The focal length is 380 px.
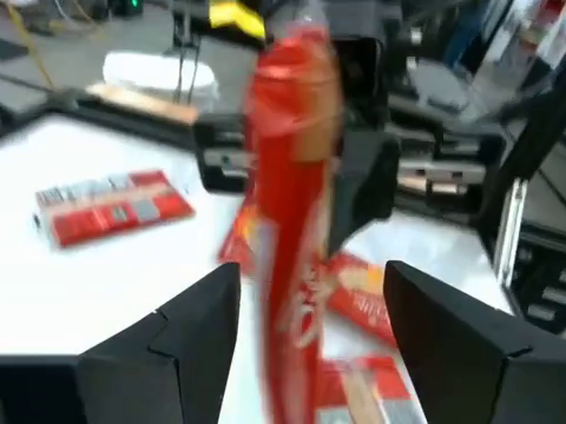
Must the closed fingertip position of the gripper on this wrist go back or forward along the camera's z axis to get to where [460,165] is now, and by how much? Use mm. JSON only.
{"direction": "forward", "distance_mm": 112}

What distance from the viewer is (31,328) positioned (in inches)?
12.47

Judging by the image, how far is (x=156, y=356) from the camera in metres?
0.06

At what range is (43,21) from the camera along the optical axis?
11.301 feet

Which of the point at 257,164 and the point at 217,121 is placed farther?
the point at 217,121

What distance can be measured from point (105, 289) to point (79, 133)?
1.066ft

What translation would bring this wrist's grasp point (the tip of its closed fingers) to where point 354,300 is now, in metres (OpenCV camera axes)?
(0.067, 0.074, 0.296)

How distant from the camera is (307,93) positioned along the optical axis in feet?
0.29

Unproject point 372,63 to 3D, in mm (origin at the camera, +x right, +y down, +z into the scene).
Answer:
(50, -84, 216)

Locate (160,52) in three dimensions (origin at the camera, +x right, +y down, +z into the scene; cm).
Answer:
(-115.0, -150.2, 357.0)

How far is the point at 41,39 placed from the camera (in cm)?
316.6

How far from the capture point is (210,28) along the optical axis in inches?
34.06

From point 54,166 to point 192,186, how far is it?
0.18 metres

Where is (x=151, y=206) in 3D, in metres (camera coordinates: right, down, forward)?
(-0.161, -0.006, 0.463)

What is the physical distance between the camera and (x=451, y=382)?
7.2cm

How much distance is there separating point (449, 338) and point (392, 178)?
0.507 feet

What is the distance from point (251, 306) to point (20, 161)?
14.50 inches

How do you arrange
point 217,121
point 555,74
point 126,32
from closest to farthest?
1. point 217,121
2. point 555,74
3. point 126,32

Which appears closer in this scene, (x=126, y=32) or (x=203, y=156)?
(x=203, y=156)

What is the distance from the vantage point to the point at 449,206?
0.24 m

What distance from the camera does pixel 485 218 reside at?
0.59 meters

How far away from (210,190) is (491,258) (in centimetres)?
45.9

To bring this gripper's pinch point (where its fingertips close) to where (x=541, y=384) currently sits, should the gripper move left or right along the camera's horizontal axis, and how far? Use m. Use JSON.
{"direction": "right", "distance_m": 0.027}

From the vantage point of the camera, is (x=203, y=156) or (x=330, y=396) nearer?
(x=203, y=156)

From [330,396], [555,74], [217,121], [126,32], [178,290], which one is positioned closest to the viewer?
[217,121]

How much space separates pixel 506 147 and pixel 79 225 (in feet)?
1.31

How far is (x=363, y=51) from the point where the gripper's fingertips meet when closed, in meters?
0.15
